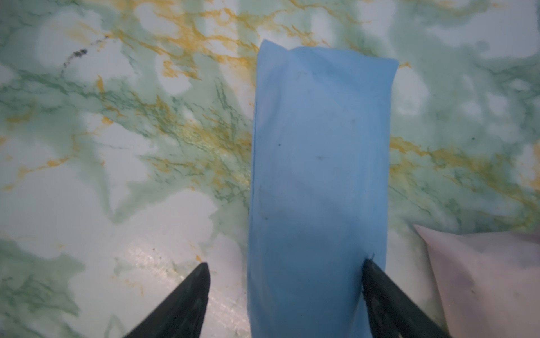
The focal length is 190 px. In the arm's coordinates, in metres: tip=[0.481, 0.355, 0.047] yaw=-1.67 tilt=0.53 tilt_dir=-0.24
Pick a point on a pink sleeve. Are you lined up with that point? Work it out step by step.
Pink sleeve: pixel (482, 269)
Spot straight below the gripper: (277, 252)
Error right in the image ~ 0.102 m
Error up in the image ~ 0.002 m
Image right, in the arm's axes = (cos(yaw), sin(yaw)) = (cos(-1.67), sin(-1.67)) = (-0.099, -0.995)
Image up, in the arm's axes = (-sin(yaw), cos(yaw)) = (0.995, -0.099)
Move = error right * image right + error up * image up = 0.102 * (-0.099, -0.995) + 0.002 * (0.995, -0.099) = (-0.008, -0.102) m
Target = tip + move = (0.481, 0.355) + (-0.008, -0.102) = (0.473, 0.253) m
Length of the move = sqrt((-0.008)**2 + (-0.102)**2) = 0.102 m
Lined up (within 0.02 m)? 0.102 >= 0.02, so no
